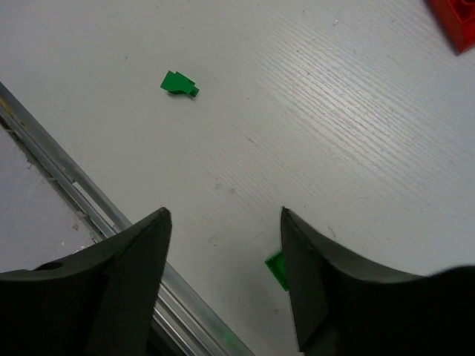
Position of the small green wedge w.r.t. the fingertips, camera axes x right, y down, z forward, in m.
-0.051, -0.115, 0.137
